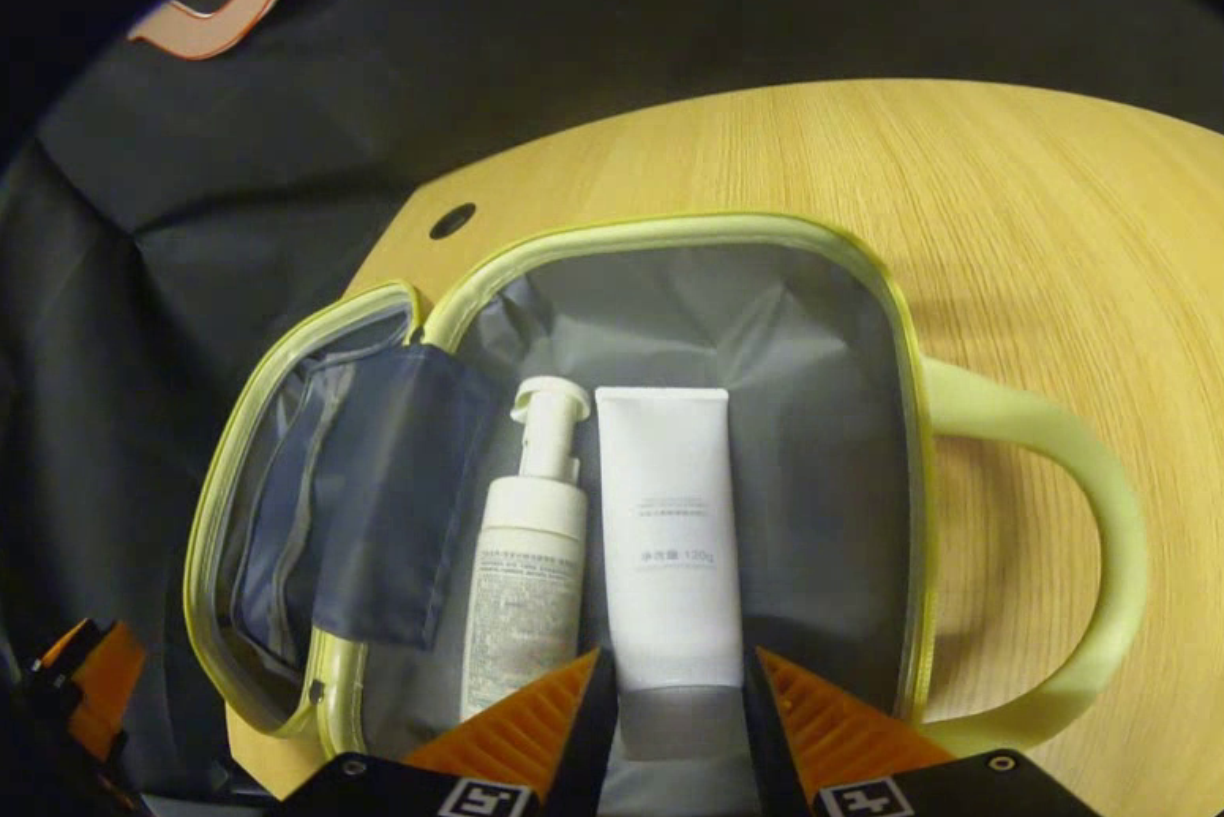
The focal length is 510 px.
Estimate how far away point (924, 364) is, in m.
0.147
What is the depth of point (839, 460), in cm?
18.4
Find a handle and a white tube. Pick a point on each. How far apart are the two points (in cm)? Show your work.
Handle: at (978, 410), depth ≈ 13.9 cm
White tube: at (662, 425), depth ≈ 17.9 cm
Difference in the image plane ≈ 10.1 cm
Depth difference = 17.9 - 13.9 = 4.0 cm
Total distance = √(difference in the image plane² + depth difference²) = √(10.1² + 4.0²) = 10.9 cm
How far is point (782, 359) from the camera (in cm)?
20.9
